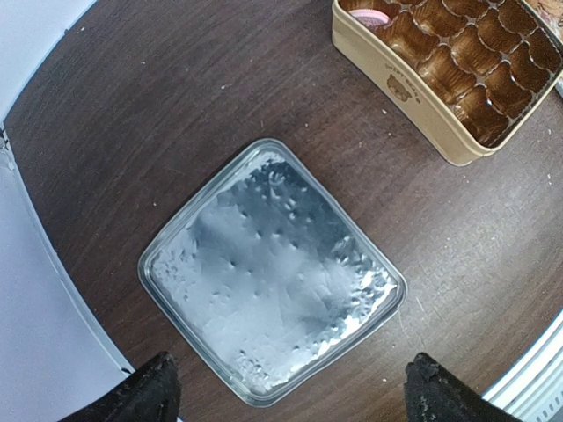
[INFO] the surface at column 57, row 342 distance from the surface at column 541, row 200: 543mm
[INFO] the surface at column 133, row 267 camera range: 269mm
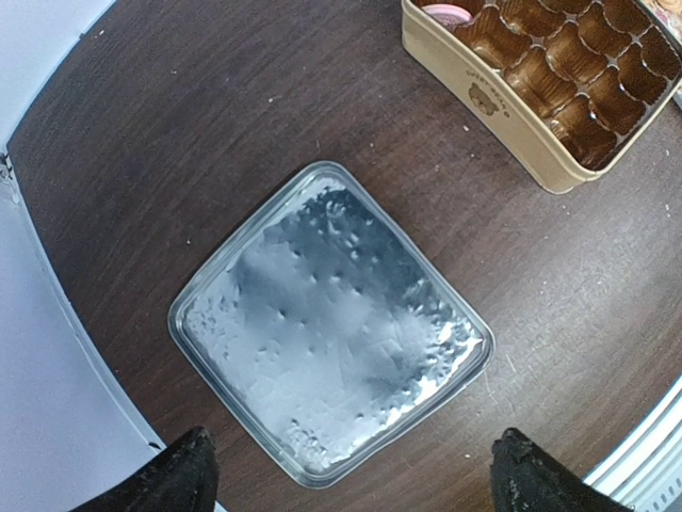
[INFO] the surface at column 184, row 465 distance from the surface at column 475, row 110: 266mm
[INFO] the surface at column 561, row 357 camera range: 233mm
